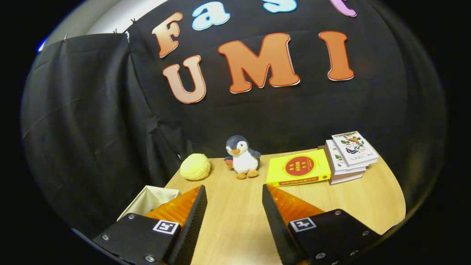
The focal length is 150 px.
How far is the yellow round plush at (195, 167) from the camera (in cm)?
75.0
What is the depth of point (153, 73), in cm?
90.1
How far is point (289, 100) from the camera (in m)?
0.696
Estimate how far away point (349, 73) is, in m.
0.510
